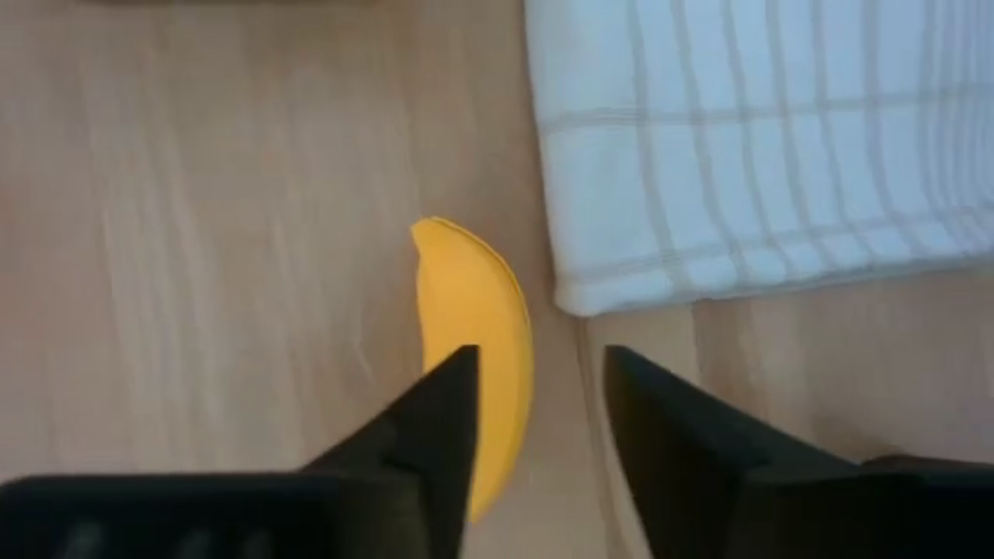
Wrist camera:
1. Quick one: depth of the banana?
14.3 cm
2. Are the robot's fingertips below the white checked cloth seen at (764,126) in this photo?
Yes
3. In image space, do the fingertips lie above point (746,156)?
No
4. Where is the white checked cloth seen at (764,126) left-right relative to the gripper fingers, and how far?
Right by 8.5 cm
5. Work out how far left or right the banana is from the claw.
Left by 1.9 cm
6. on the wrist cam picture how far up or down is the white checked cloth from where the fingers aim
Up by 4.7 cm
